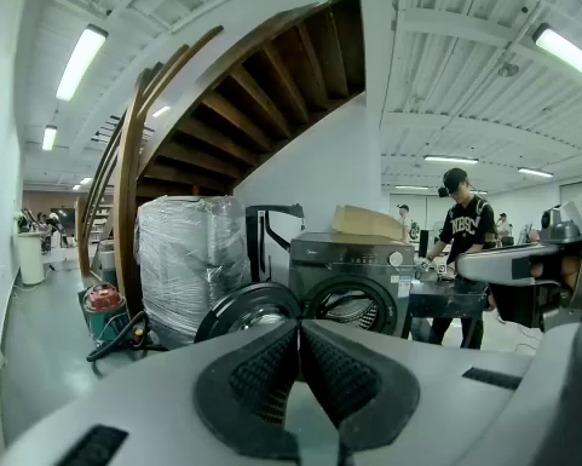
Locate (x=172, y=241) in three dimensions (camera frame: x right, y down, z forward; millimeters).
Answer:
(-673, 49, 938)

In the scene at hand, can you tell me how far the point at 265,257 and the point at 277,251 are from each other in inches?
5.04

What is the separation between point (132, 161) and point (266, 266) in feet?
4.85

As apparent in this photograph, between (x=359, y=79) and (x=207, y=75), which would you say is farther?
(x=359, y=79)

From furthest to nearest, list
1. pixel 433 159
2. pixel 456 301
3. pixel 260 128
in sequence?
pixel 433 159
pixel 260 128
pixel 456 301

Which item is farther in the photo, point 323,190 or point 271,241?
point 323,190

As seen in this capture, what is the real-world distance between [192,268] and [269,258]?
0.80 metres

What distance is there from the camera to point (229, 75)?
0.96m

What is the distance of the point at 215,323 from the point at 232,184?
80.99 inches

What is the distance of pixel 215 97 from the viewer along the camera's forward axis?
111.3cm

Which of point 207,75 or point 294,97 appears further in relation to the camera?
point 294,97

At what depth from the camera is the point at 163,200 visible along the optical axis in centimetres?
95.3

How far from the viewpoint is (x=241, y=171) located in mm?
2220

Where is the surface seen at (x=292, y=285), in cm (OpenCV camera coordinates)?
(0.5, 24.9, 85.4)

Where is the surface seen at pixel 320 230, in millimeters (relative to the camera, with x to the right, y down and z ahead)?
(322, -27, 2009)

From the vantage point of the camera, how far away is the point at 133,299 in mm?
1206

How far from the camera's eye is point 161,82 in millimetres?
997

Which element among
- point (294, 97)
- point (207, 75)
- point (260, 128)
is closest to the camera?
point (207, 75)

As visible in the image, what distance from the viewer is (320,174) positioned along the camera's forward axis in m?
1.98

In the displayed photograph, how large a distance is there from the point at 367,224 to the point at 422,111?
2262mm

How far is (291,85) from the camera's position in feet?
4.38

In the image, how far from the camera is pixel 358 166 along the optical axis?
1874 mm

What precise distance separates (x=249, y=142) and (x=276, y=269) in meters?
1.36
